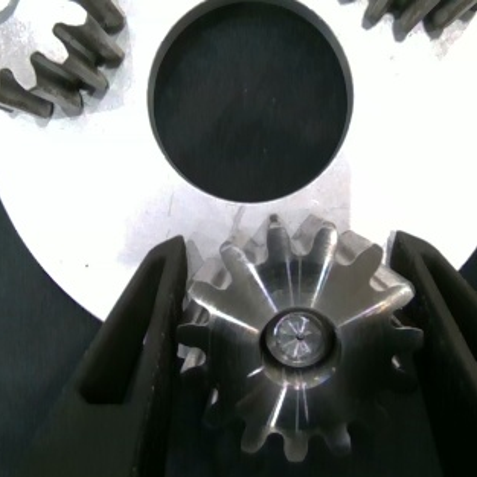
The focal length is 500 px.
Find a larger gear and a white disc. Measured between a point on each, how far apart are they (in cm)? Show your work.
Larger gear: pixel (297, 343), depth: about 9.5 cm
White disc: pixel (84, 214), depth: about 12.7 cm
Gap in the image plane: about 5.9 cm
Depth gap = 12.7 - 9.5 = 3.2 cm
Straight-line distance = sqrt(gap in the image plane^2 + depth gap^2) = sqrt(5.9^2 + 3.2^2) = 6.7 cm
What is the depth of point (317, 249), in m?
0.098
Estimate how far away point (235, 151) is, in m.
0.128
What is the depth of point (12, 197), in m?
0.126
